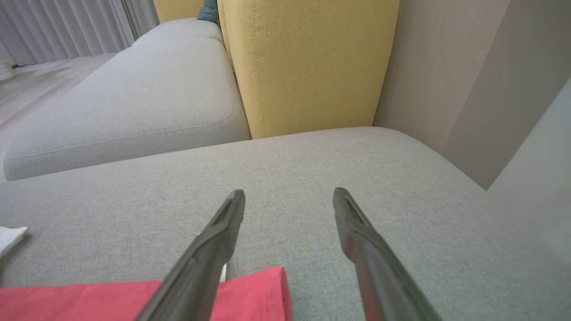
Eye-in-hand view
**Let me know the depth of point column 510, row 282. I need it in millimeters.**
Around 188 mm.

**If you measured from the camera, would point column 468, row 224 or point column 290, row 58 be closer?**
The closer one is point column 468, row 224.

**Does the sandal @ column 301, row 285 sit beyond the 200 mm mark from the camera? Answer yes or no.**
I'd need a view that shows the sandal, and this one doesn't.

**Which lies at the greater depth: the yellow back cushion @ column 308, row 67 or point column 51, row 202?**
The yellow back cushion @ column 308, row 67 is farther.

